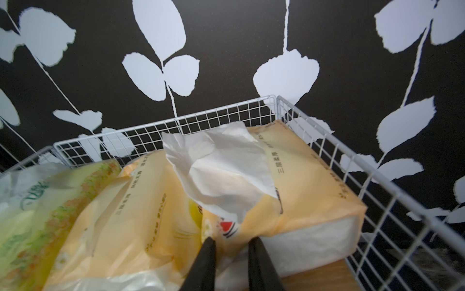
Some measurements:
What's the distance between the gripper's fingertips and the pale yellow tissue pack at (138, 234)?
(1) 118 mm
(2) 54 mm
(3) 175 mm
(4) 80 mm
(2) 54 mm
